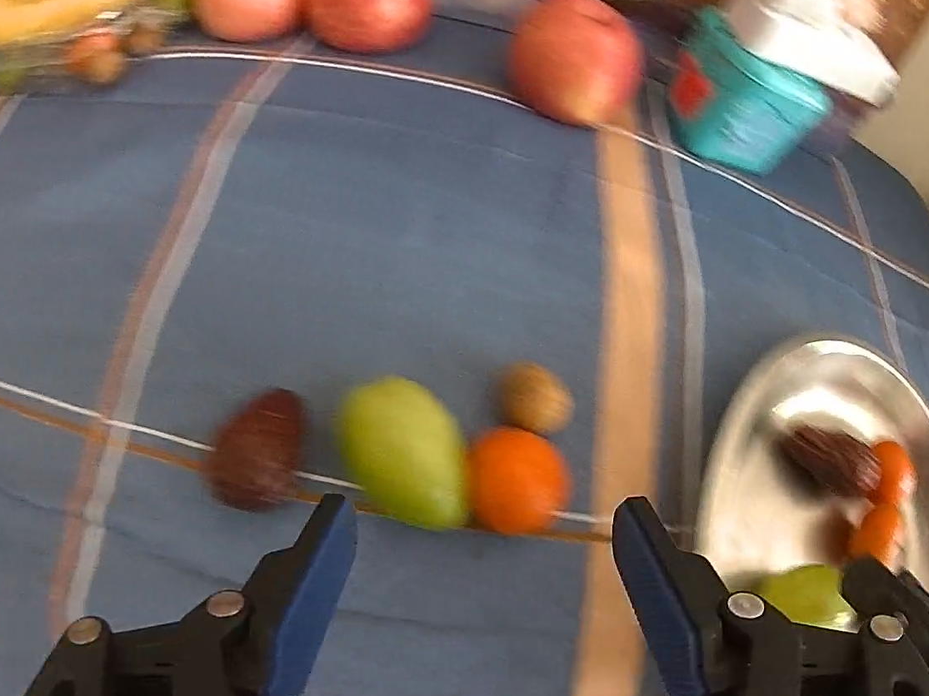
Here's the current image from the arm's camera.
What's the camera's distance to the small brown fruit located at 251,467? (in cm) 14.7 centimetres
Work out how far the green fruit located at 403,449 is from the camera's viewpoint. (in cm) 15.4 centimetres
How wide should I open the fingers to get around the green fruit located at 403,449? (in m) 0.039 metres
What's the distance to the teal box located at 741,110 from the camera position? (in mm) 248 millimetres
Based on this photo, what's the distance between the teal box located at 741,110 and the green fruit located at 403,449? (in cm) 27.0 centimetres
